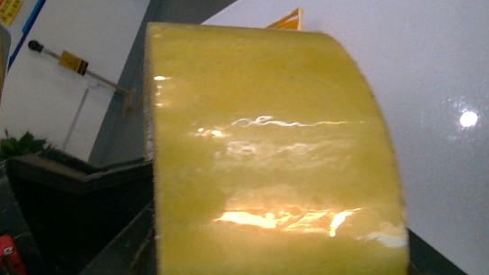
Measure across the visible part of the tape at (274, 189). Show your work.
Physical size ≈ 4.7 cm
Opposite edges: (154, 178), (398, 178)
Apparent size = 398 - 154 = 244 px
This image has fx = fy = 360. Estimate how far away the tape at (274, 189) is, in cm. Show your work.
Depth = focal length * physical size / apparent size = 360 * 4.7 / 244 = 6.9 cm
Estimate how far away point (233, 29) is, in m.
0.085
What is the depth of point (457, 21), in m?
0.392
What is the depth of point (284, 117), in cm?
7.1
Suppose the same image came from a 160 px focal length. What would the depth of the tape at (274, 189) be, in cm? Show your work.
Depth = focal length * physical size / apparent size = 160 * 4.7 / 244 = 3.1 cm
